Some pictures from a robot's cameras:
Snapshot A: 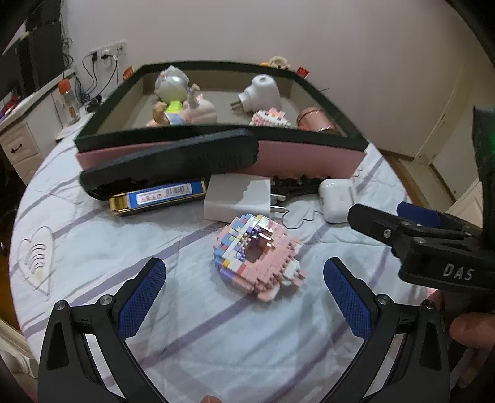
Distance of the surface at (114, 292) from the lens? around 9.7 cm
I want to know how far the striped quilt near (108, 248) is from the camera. around 11.5 cm
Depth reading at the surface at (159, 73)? around 24.8 cm
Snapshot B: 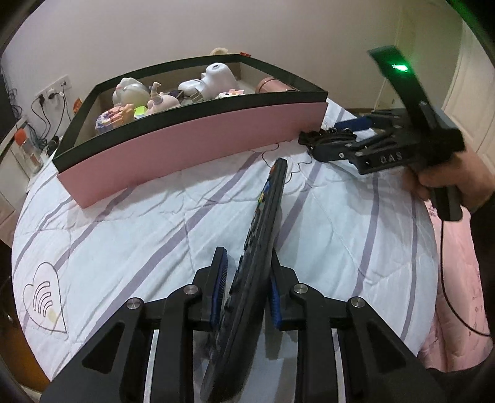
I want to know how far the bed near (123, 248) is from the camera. around 11.3 cm
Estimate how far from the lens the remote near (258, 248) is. around 8.9 cm
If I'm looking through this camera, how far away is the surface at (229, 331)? around 6.3 cm
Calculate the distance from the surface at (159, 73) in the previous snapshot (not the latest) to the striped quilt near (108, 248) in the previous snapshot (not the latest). around 29.3 cm
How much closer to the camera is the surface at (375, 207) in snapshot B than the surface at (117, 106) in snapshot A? 2.5 cm
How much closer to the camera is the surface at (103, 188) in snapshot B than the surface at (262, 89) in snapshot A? 8.0 cm
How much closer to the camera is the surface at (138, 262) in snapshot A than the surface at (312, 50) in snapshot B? 99.7 cm
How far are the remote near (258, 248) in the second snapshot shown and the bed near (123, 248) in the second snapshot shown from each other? around 9.6 cm
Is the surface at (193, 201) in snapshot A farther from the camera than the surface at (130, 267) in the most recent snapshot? yes
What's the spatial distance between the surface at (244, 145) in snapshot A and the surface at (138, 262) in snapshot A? around 10.9 cm
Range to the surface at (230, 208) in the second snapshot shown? around 14.1 cm
